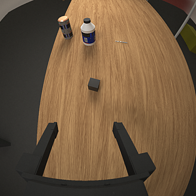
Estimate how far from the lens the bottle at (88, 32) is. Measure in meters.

The bottle at (88, 32) sits about 0.375 m away.

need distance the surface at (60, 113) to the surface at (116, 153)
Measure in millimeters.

I'd say 268 mm.

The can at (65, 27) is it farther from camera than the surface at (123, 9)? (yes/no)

No.

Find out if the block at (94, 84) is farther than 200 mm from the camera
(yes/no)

Yes.

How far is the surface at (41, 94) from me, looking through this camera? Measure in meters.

Around 1.188 m.

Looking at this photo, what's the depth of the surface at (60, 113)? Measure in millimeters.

That's 375 mm.

